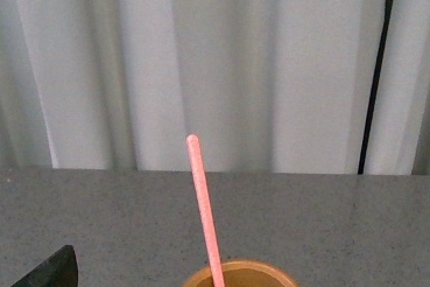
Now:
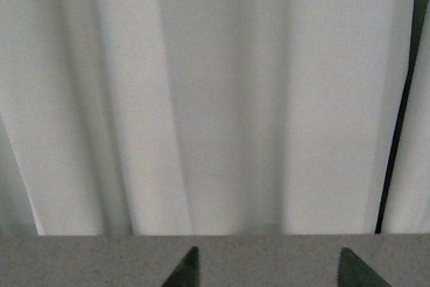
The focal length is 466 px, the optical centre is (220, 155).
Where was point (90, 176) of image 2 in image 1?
[101, 113]
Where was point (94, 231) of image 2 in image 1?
[104, 166]
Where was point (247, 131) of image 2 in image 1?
[242, 72]
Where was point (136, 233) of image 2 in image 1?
[141, 170]
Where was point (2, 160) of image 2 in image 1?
[24, 99]
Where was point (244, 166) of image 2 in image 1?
[238, 106]
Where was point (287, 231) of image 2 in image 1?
[277, 170]
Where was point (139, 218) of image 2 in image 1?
[144, 155]
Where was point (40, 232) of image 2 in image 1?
[55, 165]
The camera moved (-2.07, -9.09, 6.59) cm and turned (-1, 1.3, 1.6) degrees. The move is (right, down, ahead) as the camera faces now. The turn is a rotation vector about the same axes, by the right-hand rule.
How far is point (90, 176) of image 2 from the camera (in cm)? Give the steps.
Same point in image 1: (101, 113)
Lens distortion: small
With the camera's turn undone = (101, 113) rotated by (1, -1.3, -1.6) degrees = (88, 108)
Disparity in y = 108 - 176 = -68 px
Pixels from centre = 108 - 155 = -47 px
Depth = (focal length * move down - pixels from centre * move ahead) / disparity = (466 * (-9.09) - (-47) * 6.59) / (-68) = (-4235.94 - (-309.73)) / (-68) = -3926.21 / (-68) = 57.7 cm
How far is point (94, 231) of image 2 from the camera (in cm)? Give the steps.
Same point in image 1: (104, 166)
Lens distortion: small
With the camera's turn undone = (104, 166) rotated by (1, -1.3, -1.6) degrees = (93, 161)
Disparity in y = 161 - 231 = -70 px
Pixels from centre = 161 - 155 = 6 px
Depth = (focal length * move down - pixels from centre * move ahead) / disparity = (466 * (-9.09) - 6 * 6.59) / (-70) = (-4235.94 - 39.54) / (-70) = -4275.48 / (-70) = 61.1 cm
